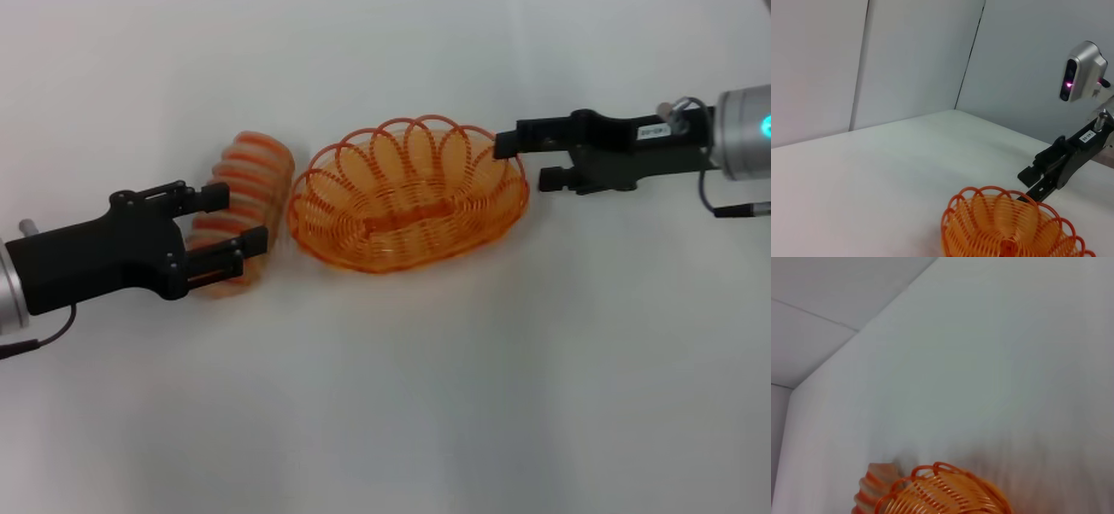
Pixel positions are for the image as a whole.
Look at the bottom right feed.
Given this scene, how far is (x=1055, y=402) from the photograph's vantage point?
23.8cm

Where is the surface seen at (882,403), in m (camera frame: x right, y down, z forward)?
(-0.088, 0.025, 0.452)

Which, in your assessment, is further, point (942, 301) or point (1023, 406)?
point (942, 301)

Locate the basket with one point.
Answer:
(942, 492)

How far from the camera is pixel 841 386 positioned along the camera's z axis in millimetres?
592

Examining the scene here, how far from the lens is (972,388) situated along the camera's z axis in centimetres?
31.4

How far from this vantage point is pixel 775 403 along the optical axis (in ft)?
2.816

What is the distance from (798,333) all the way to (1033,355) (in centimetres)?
47.9

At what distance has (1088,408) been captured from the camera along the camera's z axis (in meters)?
0.217

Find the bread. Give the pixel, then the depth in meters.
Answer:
[875, 487], 0.341 meters

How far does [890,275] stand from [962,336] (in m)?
0.172

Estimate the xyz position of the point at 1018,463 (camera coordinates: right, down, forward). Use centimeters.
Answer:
(5.6, 6.0, 25.3)

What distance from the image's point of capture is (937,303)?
0.399 meters

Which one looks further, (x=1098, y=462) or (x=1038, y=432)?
(x=1038, y=432)

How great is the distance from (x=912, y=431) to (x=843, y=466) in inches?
7.41

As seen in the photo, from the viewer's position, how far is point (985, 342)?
0.312 meters

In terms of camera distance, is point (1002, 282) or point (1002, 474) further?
point (1002, 282)

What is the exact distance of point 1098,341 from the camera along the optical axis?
0.223 metres

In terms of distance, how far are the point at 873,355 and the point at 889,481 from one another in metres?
0.236
